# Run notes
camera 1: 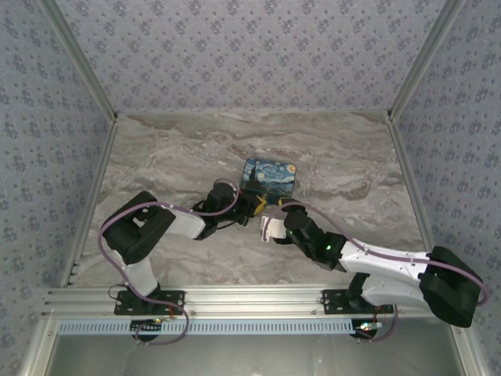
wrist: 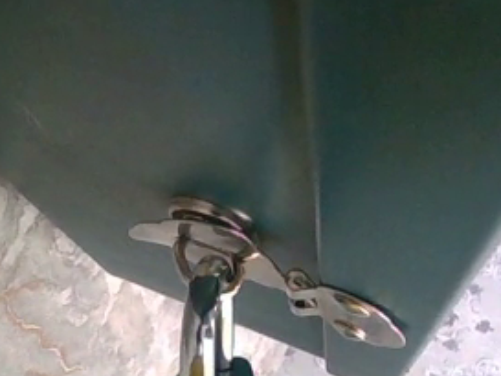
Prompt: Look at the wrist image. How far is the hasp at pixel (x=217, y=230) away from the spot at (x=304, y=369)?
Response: Roughly 56.0 centimeters.

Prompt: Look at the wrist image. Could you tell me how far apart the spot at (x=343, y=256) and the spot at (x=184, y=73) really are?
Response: Roughly 3.5 centimeters.

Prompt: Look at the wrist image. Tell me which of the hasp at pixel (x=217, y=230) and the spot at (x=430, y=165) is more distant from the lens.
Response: The hasp at pixel (x=217, y=230).

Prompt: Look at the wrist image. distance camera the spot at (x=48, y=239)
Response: Roughly 16.1 centimeters.

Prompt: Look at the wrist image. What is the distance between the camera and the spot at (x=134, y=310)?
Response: Roughly 23.7 centimeters.

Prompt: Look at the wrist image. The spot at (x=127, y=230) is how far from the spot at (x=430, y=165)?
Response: Roughly 6.4 centimeters.

